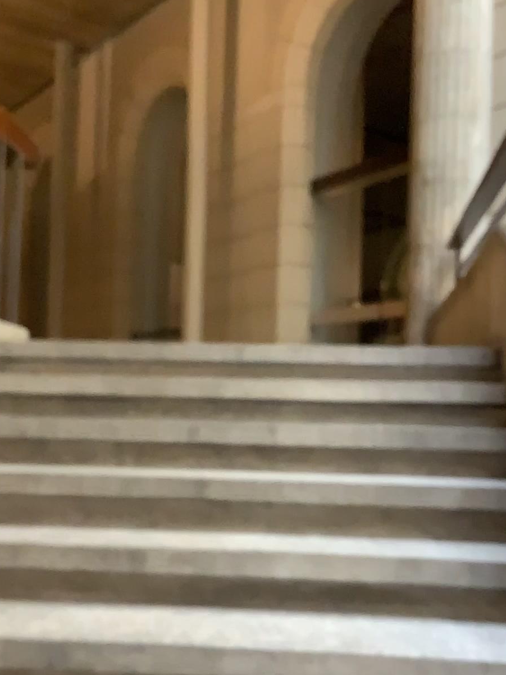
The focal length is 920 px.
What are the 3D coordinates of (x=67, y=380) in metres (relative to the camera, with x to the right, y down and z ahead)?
(-0.70, 0.16, 3.45)

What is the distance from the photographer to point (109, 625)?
194cm

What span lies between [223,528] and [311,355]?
1.34 metres

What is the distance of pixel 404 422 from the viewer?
2.98 meters

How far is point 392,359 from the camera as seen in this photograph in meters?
3.54

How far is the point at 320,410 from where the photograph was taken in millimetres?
3091

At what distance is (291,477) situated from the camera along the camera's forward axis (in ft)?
8.43

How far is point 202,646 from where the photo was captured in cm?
186

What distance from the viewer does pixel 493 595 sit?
7.06ft

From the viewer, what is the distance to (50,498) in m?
2.58

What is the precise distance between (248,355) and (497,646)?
1.91 meters

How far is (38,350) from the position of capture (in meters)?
3.79

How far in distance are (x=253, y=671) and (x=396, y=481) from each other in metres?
0.85

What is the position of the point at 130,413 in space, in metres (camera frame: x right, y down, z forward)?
(-0.42, 0.26, 3.10)

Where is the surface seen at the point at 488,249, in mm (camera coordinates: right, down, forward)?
(963, -355, 3779)
